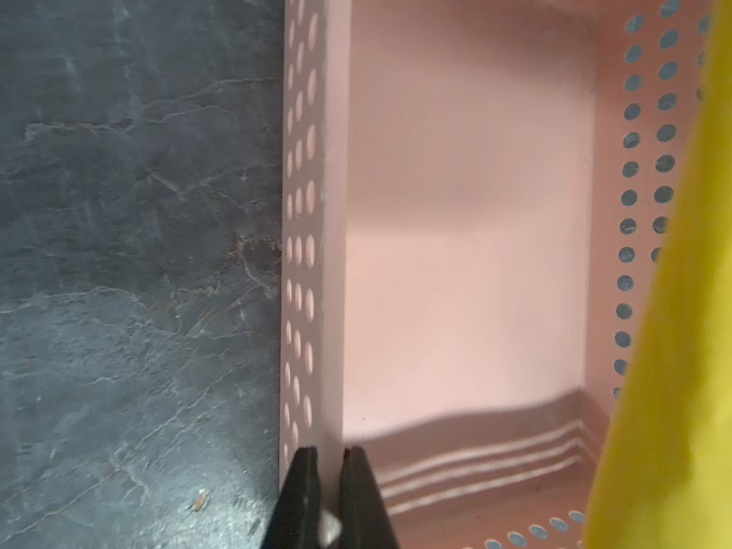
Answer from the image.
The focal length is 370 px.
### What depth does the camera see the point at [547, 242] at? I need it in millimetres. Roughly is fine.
218 millimetres

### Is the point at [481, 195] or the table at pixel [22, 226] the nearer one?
The table at pixel [22, 226]

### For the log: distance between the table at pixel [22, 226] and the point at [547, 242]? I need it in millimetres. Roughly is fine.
243 millimetres

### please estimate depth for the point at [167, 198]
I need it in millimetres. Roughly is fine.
137 millimetres

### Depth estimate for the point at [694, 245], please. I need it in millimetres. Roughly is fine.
69 millimetres

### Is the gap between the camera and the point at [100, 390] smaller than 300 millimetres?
Yes

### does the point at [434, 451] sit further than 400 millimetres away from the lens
No

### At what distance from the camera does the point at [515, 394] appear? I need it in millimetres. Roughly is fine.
217 millimetres

